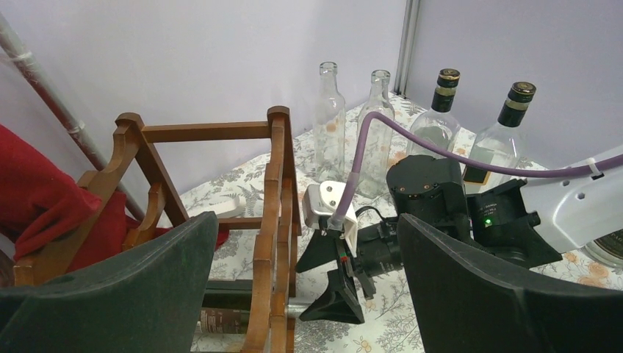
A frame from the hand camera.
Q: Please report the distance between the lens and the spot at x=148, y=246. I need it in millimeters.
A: ~99 millimetres
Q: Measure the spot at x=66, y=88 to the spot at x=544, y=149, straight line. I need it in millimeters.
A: ~964 millimetres
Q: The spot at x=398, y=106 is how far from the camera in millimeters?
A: ~905 millimetres
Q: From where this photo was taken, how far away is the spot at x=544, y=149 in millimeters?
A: ~744 millimetres
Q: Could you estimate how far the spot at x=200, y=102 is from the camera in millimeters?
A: ~614 millimetres
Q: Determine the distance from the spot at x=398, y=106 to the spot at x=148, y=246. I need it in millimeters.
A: ~889 millimetres
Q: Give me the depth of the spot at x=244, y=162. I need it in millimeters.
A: ~762 millimetres
